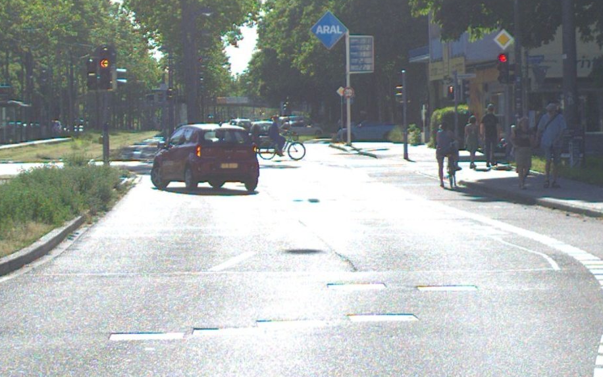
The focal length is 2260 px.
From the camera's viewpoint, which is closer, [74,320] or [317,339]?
[317,339]

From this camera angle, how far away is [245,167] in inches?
1979

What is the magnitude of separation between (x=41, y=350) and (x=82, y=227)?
50.5 ft

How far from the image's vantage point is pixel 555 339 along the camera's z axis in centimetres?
1590

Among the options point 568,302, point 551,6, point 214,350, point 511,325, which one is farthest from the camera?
point 551,6

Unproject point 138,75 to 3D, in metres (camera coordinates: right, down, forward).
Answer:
(-4.21, -2.91, 58.25)

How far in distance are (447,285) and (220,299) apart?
244 cm

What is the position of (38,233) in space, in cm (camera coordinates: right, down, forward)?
(-314, 53, 2697)

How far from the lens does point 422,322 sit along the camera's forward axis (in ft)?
56.4

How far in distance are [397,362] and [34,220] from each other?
611 inches

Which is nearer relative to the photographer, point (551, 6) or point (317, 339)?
point (317, 339)

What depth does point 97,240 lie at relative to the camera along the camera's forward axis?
29.3 m

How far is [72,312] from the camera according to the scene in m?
18.1

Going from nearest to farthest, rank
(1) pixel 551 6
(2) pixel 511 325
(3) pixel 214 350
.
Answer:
(3) pixel 214 350, (2) pixel 511 325, (1) pixel 551 6

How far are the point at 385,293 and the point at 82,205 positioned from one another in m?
14.2

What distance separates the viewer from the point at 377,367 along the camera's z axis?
14.2 meters

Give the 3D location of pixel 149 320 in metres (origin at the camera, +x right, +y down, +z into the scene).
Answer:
(-1.16, 1.01, 17.33)

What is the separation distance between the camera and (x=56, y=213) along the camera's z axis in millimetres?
31211

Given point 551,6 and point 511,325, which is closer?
point 511,325

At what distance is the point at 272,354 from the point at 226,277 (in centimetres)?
744

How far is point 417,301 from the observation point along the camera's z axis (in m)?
18.8

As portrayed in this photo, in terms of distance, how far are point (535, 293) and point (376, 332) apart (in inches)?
136

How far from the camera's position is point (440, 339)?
15851mm
